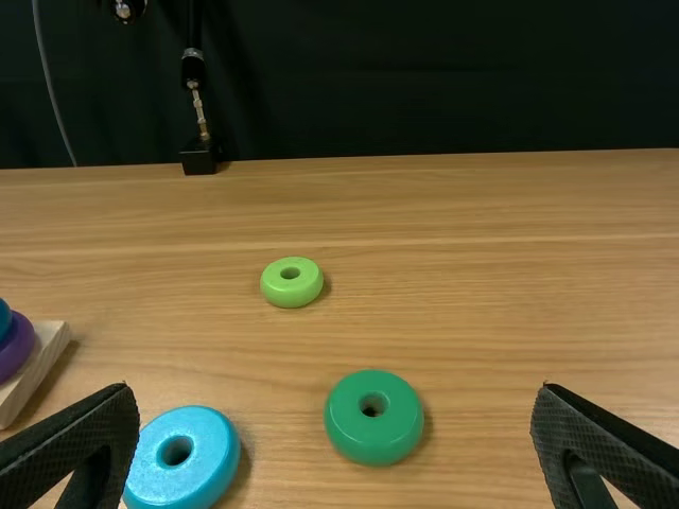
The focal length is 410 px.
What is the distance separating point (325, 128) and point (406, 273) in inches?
15.61

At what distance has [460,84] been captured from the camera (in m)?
0.629

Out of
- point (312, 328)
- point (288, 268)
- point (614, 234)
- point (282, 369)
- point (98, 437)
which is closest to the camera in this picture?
point (98, 437)

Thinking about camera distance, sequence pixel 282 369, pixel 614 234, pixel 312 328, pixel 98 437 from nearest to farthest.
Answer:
1. pixel 98 437
2. pixel 282 369
3. pixel 312 328
4. pixel 614 234

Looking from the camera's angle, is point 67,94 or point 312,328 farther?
point 67,94

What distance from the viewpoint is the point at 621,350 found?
28.7cm

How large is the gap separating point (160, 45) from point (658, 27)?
714mm

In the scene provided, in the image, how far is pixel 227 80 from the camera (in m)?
0.661

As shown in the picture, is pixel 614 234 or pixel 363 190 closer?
pixel 614 234

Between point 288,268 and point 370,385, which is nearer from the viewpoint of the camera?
point 370,385

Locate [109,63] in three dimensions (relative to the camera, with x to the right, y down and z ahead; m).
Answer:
(-0.352, -0.306, 0.643)

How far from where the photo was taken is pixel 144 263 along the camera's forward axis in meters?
0.408

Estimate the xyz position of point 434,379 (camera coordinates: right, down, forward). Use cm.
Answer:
(6.8, 8.3, 27.7)

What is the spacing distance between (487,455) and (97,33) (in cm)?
74.6

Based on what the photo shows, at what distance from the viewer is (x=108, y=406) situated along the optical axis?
0.084m

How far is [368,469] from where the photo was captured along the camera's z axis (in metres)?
0.229

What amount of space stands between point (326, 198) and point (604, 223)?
11.93 inches

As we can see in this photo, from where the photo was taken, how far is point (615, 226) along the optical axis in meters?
0.419

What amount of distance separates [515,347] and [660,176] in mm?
384

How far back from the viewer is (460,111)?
2.134 ft

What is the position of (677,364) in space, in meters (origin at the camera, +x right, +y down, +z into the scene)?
(0.233, 0.073, 0.275)

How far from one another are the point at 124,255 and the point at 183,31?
383 millimetres

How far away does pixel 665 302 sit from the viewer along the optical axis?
0.324 metres
